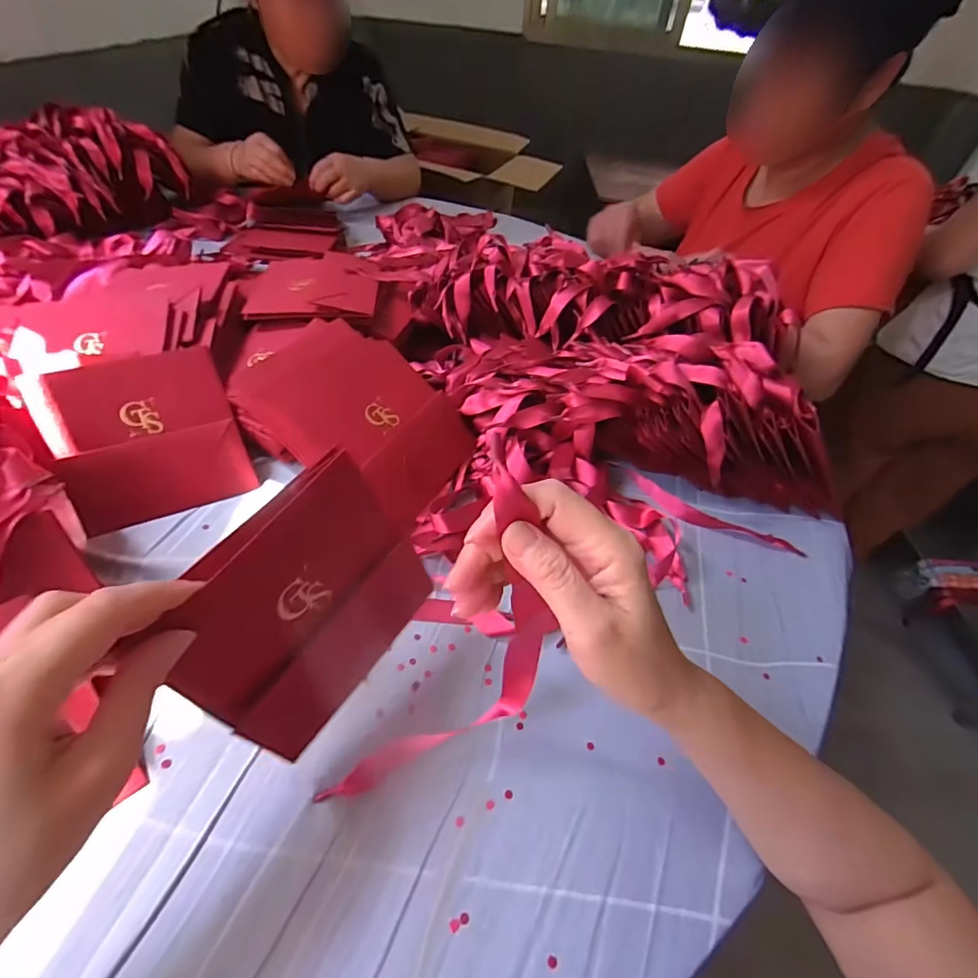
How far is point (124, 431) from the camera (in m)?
0.396
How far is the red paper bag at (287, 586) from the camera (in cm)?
27.7
